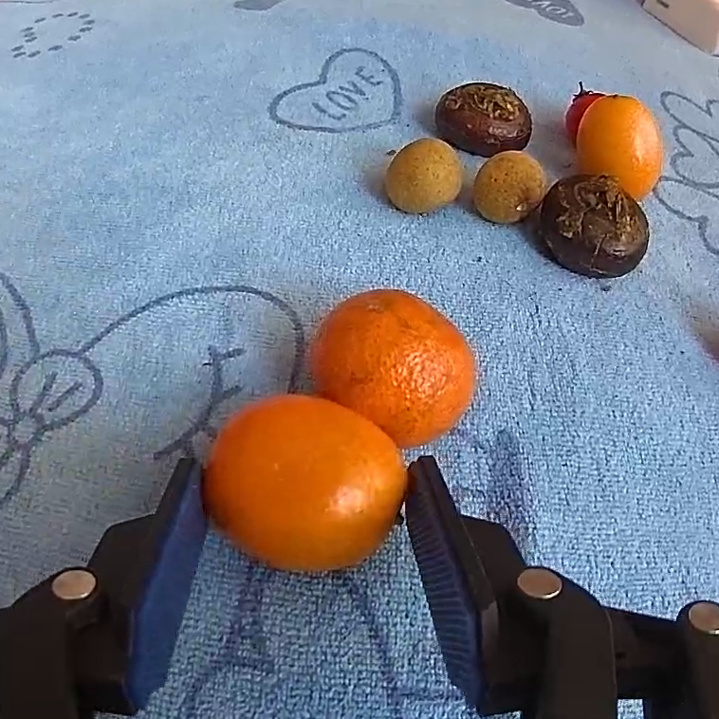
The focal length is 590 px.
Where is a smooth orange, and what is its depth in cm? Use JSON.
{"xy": [388, 359], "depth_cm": 12.7}
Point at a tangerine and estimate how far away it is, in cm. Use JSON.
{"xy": [304, 483], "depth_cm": 10.5}
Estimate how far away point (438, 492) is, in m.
0.100
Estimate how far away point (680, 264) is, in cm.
19.2
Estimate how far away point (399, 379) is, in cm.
12.6
